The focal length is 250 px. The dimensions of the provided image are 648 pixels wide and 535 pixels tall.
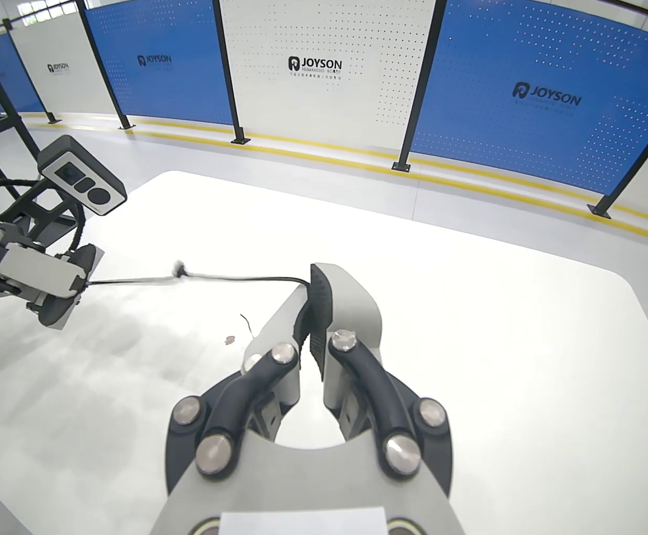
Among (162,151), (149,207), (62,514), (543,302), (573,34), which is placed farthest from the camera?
(162,151)

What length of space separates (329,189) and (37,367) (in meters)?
1.569

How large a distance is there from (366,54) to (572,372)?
1746 millimetres

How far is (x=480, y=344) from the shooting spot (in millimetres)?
324

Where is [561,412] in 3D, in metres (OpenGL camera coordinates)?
(0.258, -0.158, -0.266)

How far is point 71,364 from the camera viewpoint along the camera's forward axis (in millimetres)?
285

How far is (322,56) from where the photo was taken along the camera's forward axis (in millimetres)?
1443

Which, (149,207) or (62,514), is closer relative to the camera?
(62,514)

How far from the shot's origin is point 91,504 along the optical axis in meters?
0.199

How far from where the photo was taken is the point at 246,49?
4.820 ft

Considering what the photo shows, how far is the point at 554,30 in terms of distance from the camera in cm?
113.7

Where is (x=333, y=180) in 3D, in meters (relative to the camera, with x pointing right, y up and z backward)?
(0.052, 0.590, -1.746)

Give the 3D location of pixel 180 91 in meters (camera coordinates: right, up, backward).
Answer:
(-1.023, 1.236, -1.717)

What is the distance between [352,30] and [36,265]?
1794 mm

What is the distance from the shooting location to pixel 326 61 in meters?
1.459

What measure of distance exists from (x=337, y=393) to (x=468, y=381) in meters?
0.273

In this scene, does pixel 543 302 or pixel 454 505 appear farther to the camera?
pixel 543 302

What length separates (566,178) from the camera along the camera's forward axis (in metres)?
1.676

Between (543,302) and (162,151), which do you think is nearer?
(543,302)

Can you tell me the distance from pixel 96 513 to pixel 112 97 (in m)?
2.624

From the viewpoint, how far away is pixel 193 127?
2051 mm

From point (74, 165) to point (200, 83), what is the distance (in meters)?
1.958

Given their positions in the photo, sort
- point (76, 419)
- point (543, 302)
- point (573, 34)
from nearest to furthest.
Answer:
1. point (76, 419)
2. point (543, 302)
3. point (573, 34)
